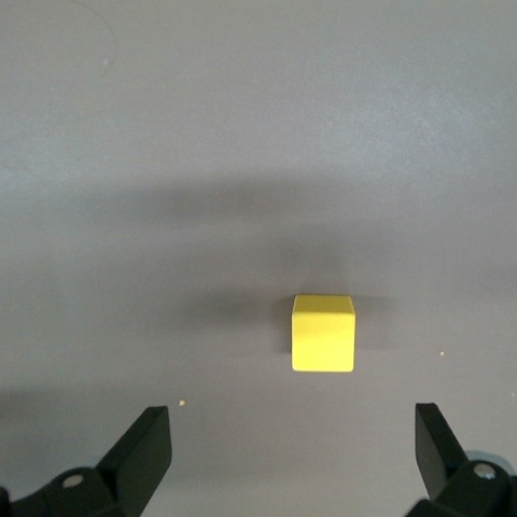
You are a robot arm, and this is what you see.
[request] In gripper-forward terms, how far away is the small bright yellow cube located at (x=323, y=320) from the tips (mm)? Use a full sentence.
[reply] The gripper's remaining advance to be level with the small bright yellow cube located at (x=323, y=320) is 163 millimetres.
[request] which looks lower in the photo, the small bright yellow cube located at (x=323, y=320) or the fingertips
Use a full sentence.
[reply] In the photo, the fingertips appear lower than the small bright yellow cube located at (x=323, y=320).
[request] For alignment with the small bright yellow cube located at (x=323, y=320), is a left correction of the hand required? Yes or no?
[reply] No
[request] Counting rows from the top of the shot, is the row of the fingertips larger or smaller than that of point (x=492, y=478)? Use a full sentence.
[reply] The row number is smaller for the fingertips.
